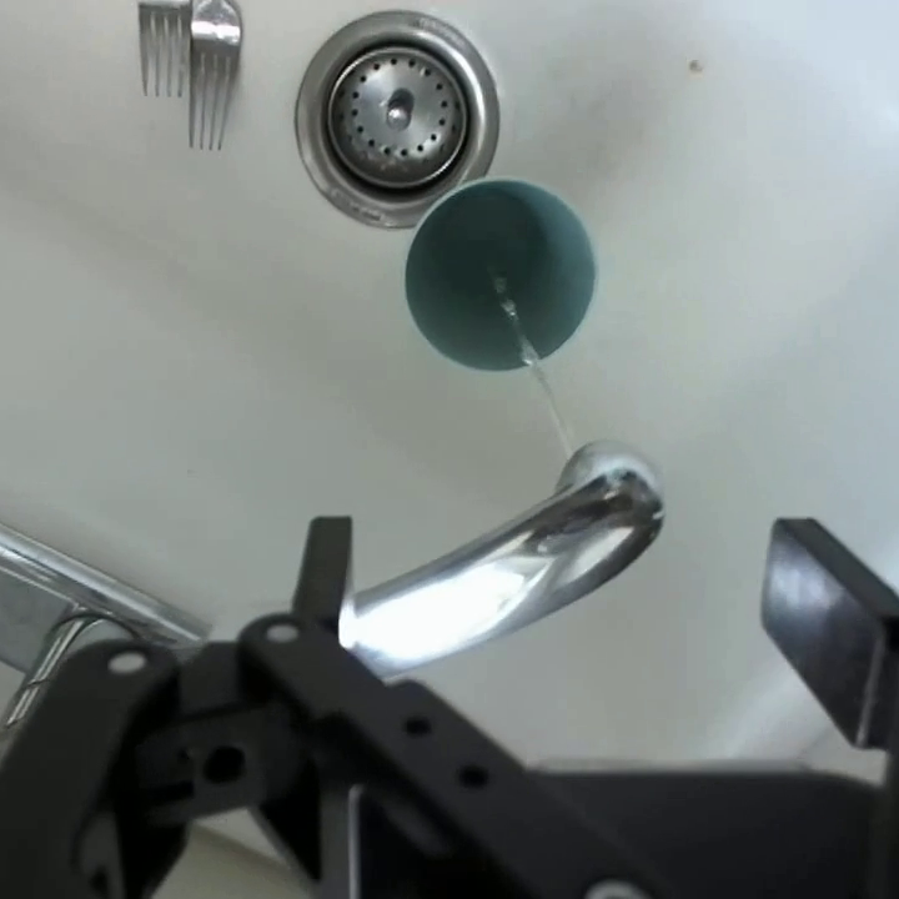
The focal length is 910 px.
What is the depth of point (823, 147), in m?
0.519
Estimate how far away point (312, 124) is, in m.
0.528
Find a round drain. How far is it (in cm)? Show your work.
Location: (395, 120)
Opposite edges: (310, 175), (477, 55)
Span in pixels = √((477 - 310)² + (175 - 55)²) = 206 px
Physical span ≈ 11.6 cm
Depth = focal length · physical span / span in pixels = 910 · 11.6 / 206 = 51.2 cm
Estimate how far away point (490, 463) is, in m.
0.608
